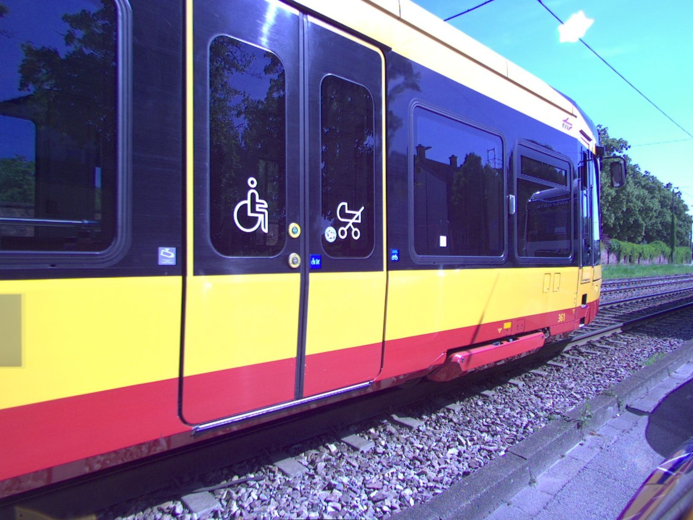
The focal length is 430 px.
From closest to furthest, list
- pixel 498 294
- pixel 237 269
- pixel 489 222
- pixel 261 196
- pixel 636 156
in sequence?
pixel 237 269 → pixel 261 196 → pixel 498 294 → pixel 489 222 → pixel 636 156

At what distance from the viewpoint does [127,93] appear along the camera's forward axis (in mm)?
1956

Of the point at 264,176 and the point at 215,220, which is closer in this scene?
the point at 215,220

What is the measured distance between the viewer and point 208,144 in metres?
2.20

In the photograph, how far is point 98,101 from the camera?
6.18 feet

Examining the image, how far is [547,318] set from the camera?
505cm

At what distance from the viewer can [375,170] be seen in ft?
21.3

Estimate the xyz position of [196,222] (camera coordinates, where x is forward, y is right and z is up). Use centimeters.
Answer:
(219, -78, 19)

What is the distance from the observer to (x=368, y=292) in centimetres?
305

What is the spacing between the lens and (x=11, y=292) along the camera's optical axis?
1.67 meters

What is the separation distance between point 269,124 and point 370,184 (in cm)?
437

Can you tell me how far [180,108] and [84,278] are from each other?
2.90 feet

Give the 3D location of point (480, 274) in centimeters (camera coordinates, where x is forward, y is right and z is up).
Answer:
(403, 123, -13)

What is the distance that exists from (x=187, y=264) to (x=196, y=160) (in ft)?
1.69

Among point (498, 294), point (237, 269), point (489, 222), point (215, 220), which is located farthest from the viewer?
point (489, 222)

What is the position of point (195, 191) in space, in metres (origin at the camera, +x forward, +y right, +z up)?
(2.10, -0.75, 0.33)

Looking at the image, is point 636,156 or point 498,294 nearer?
point 498,294

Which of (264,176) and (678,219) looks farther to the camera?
(678,219)

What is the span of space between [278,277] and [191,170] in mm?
771

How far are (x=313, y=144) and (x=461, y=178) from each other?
65.4 inches

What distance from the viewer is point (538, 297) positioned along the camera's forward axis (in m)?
4.87

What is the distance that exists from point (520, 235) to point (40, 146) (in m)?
4.90

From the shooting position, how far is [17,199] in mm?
1674
